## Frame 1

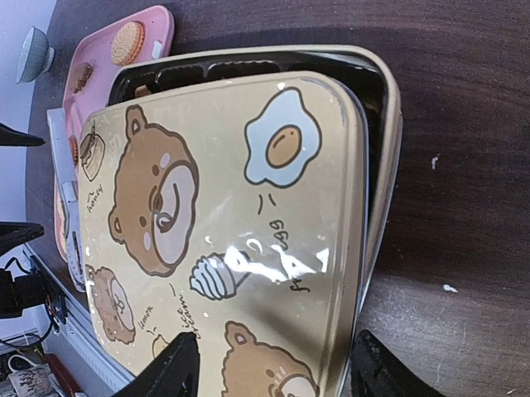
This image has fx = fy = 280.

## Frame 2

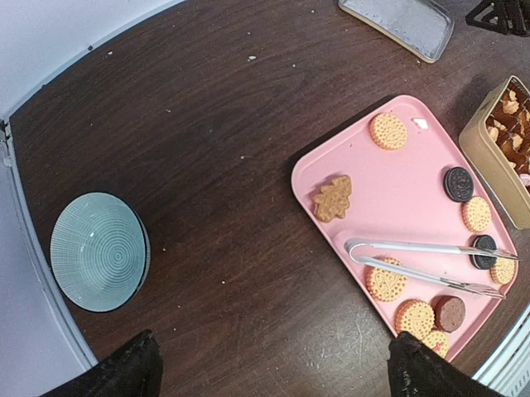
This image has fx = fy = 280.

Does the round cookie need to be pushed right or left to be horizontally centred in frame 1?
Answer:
Right
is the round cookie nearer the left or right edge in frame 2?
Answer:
Right
